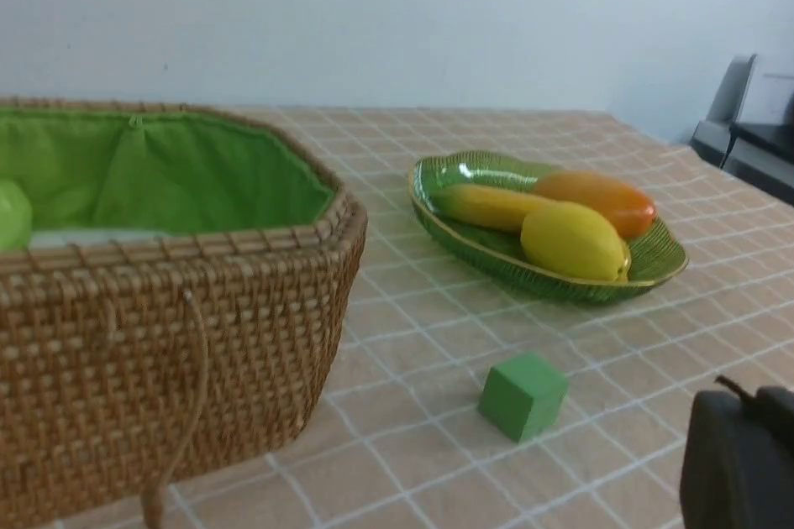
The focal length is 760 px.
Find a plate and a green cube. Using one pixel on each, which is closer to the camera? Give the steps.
Plate: at (644, 265), depth ≈ 65.9 cm
Green cube: at (523, 395), depth ≈ 44.7 cm
Comparison: 44.7 < 65.9
Closer to the camera: green cube
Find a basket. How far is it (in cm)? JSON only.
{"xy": [116, 345], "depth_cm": 29.2}
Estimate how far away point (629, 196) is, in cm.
69.5
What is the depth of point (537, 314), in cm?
59.6
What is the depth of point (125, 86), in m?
0.737
